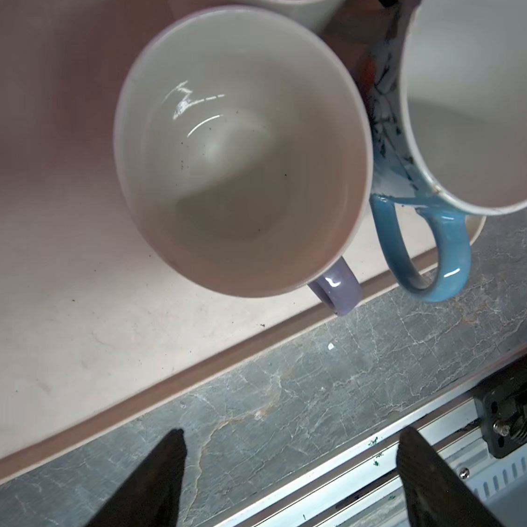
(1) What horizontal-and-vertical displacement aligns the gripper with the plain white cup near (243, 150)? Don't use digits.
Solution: Twenty-five millimetres left, sixty-five millimetres up
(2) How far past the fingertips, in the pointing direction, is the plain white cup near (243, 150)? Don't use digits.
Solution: One hundred nine millimetres
